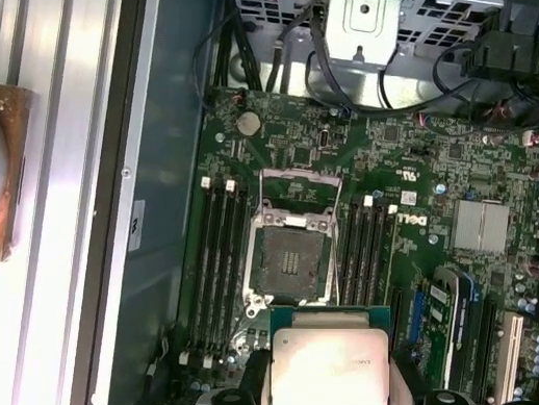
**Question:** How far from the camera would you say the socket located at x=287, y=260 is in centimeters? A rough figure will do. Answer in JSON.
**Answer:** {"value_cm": 36}

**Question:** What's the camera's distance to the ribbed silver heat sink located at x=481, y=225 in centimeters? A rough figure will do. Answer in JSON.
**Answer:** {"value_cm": 35}

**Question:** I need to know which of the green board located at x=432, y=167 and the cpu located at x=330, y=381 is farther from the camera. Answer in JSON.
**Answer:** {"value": "green board"}

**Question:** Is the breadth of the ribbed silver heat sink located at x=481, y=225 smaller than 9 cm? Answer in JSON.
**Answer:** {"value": true}

